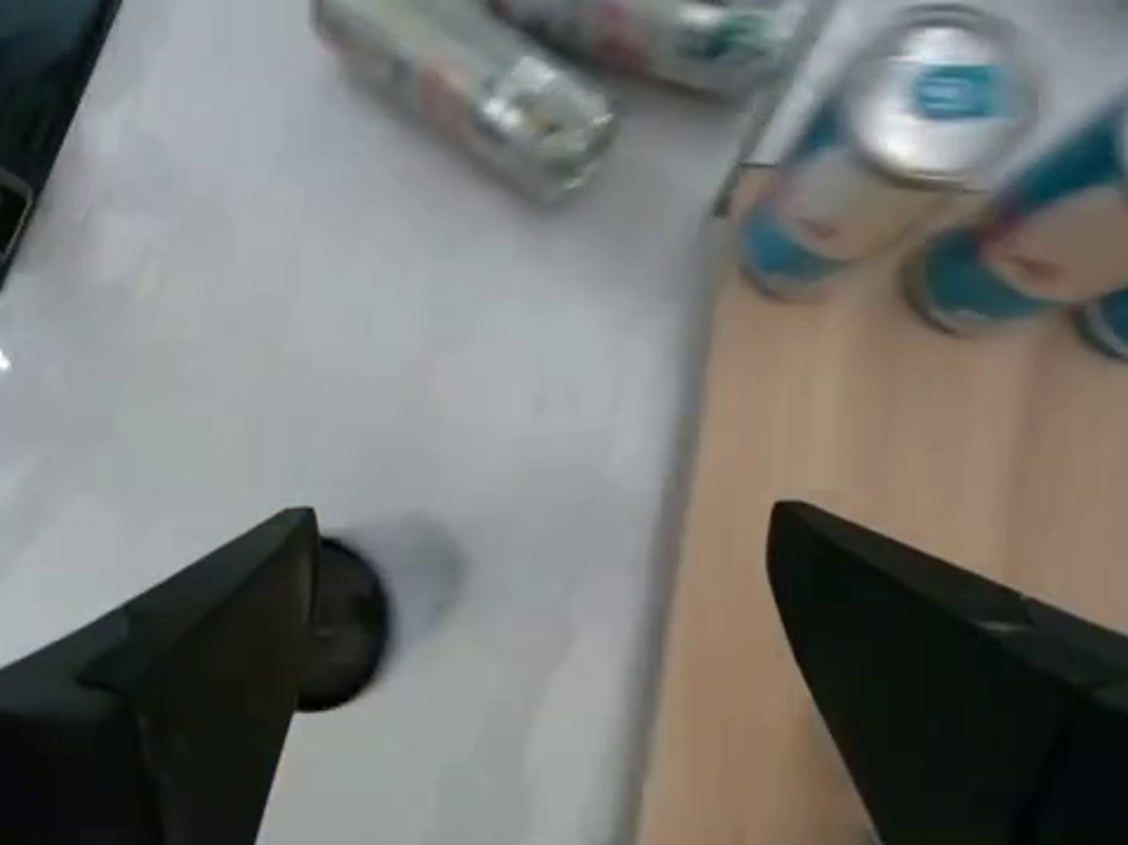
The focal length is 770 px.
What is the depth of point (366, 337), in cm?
40.8
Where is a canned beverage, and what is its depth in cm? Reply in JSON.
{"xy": [926, 114], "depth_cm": 20.9}
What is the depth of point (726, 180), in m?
0.392
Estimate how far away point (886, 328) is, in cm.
32.9
